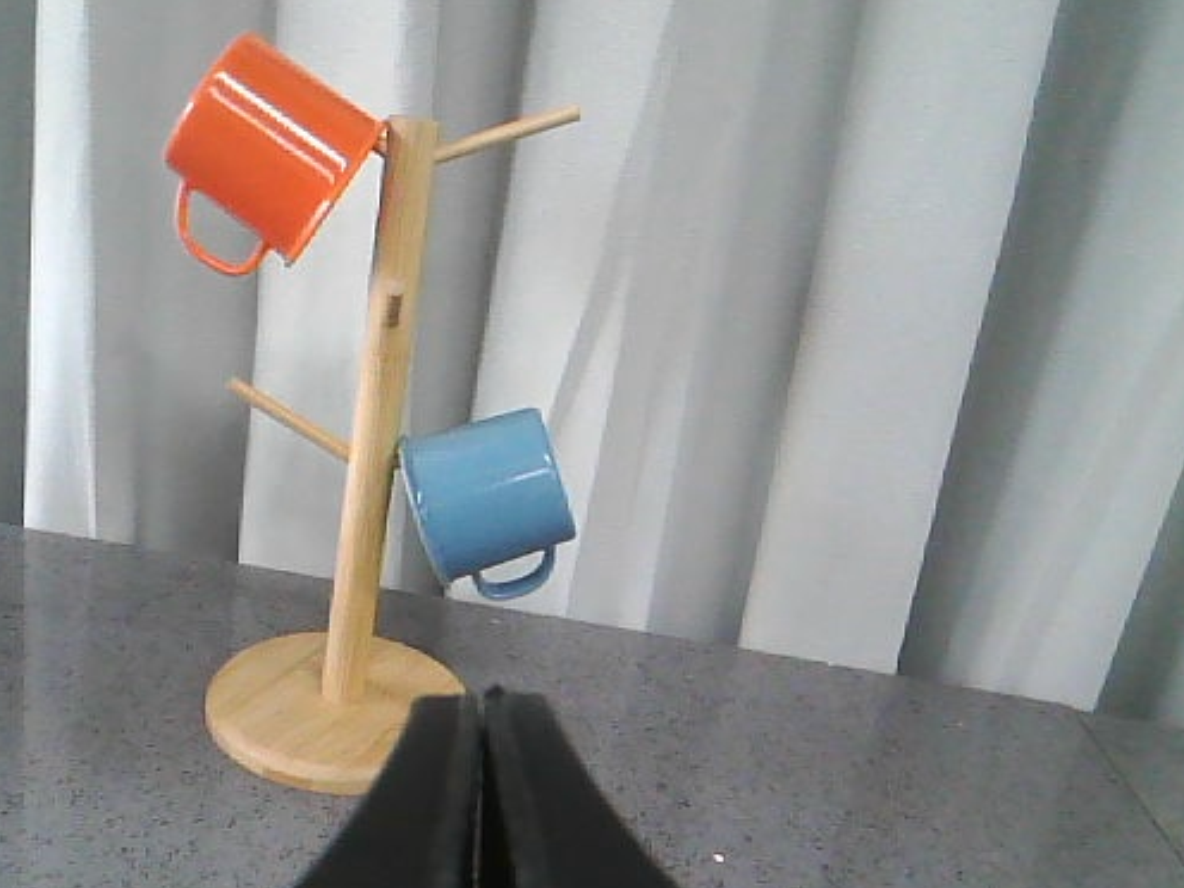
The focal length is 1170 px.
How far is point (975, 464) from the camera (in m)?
0.679
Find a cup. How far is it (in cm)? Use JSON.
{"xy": [481, 481], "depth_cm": 51.7}
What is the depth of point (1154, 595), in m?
0.712
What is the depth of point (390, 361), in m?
0.514
